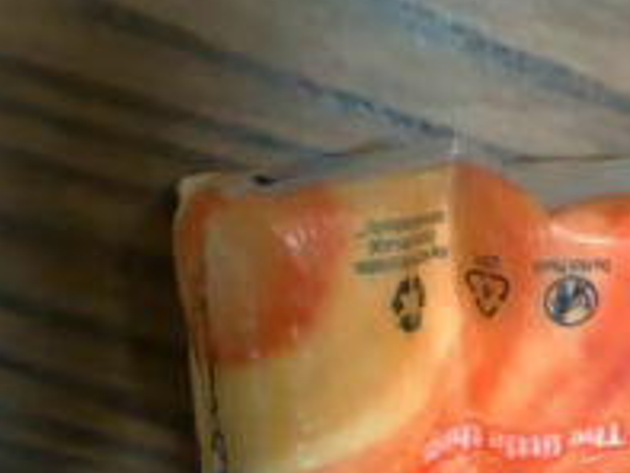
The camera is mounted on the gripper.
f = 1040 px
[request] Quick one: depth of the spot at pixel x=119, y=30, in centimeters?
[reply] Somewhere near 10.2 cm.
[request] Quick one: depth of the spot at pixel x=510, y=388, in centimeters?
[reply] Somewhere near 9.0 cm.
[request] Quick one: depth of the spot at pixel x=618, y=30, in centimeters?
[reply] Somewhere near 10.9 cm.
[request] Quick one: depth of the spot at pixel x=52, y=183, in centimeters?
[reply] Somewhere near 10.3 cm.
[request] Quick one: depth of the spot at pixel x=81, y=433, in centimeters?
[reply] Somewhere near 10.7 cm.
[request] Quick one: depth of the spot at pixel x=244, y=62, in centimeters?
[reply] Somewhere near 10.4 cm.
